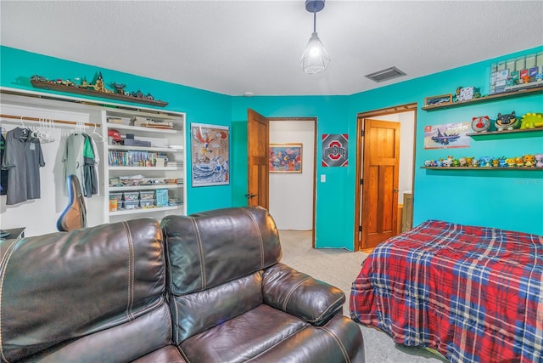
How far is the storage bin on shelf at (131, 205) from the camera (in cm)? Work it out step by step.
Opposite edges: (122, 205), (139, 204)
Physical size: about 19.5 cm
Size in the image = sqrt((139 - 122)^2 + (205 - 204)^2) = 17 px
Focal length: about 250 px
Depth = focal length * physical size / size in the image = 250 * 19.5 / 17 = 286.8 cm
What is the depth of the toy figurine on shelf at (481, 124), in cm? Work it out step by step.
Opposite edges: (470, 124), (490, 124)
Physical size: about 20.0 cm
Size in the image = 490 - 470 = 20 px
Depth = focal length * physical size / size in the image = 250 * 20.0 / 20 = 250.0 cm
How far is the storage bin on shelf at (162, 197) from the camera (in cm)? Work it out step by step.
Opposite edges: (162, 188), (162, 206)
Physical size: about 22.4 cm
Size in the image = 206 - 188 = 18 px
Depth = focal length * physical size / size in the image = 250 * 22.4 / 18 = 311.1 cm
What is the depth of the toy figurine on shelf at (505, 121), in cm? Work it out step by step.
Opposite edges: (494, 121), (519, 121)
Physical size: about 23.0 cm
Size in the image = 519 - 494 = 25 px
Depth = focal length * physical size / size in the image = 250 * 23.0 / 25 = 230.0 cm
